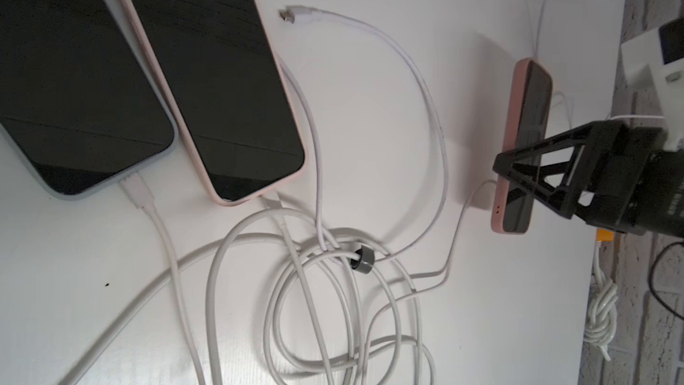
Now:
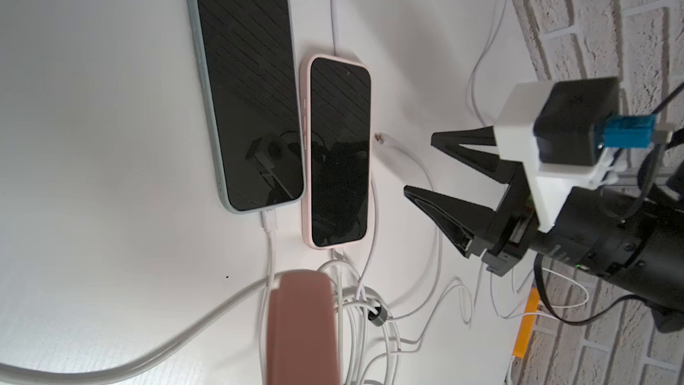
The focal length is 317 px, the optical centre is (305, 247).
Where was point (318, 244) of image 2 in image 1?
[232, 197]
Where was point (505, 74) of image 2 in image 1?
out of view
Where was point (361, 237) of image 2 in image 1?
[300, 165]
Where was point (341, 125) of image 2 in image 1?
[202, 15]
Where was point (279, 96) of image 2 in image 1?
[69, 4]
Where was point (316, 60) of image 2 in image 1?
out of view
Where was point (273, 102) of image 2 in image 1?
[60, 17]
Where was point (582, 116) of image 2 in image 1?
moved
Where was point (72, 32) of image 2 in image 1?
out of view
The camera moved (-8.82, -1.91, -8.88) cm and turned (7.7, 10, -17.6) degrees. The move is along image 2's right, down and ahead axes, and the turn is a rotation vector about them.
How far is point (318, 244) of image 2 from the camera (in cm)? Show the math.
Match in image 1: (232, 197)
Lens distortion: small
Without the rotation = (232, 197) rotated by (-7.7, -10, 17.6) degrees = (186, 209)
Parallax in x = 186 - 318 = -132 px
Pixels from centre = 186 - 305 = -119 px
Depth = (focal length × move right - pixels from centre × move ahead) / parallax = (317 × (-8.82) - (-119) × (-8.88)) / (-132) = (-2795.94 - 1056.72) / (-132) = -3852.66 / (-132) = 29.2 cm
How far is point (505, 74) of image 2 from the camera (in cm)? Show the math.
Match in image 1: out of view, so can't triangulate
Depth ≈ 48.1 cm
